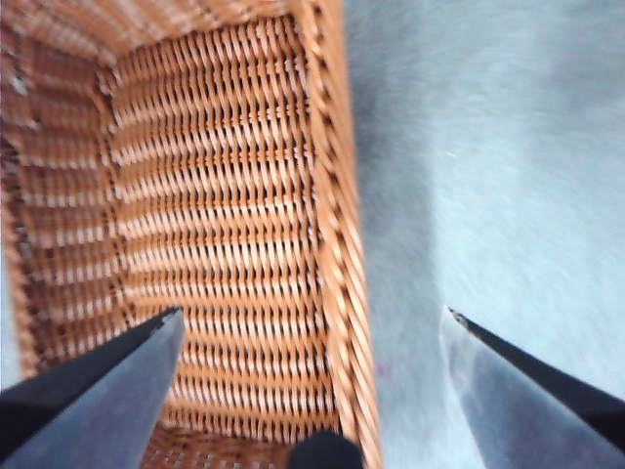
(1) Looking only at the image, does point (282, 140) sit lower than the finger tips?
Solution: no
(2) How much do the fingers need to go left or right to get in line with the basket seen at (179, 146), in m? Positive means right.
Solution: -0.077
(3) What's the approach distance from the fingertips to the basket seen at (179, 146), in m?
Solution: 0.127
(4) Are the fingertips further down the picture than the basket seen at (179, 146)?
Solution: yes
